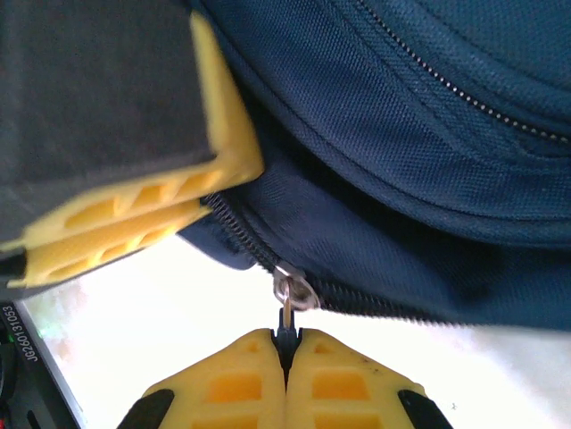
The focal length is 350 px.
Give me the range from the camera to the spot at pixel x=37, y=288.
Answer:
89 mm or so.
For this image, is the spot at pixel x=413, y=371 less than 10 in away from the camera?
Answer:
yes
